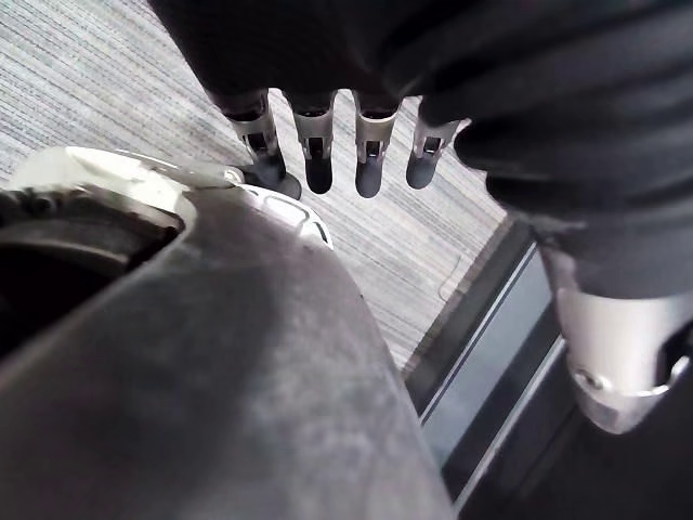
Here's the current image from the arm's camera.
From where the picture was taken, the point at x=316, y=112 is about 0.116 m away.
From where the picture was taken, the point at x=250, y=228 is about 0.113 m away.
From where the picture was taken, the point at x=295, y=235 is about 0.124 m away.
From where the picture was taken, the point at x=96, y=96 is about 0.467 m away.
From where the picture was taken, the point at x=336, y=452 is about 0.068 m away.
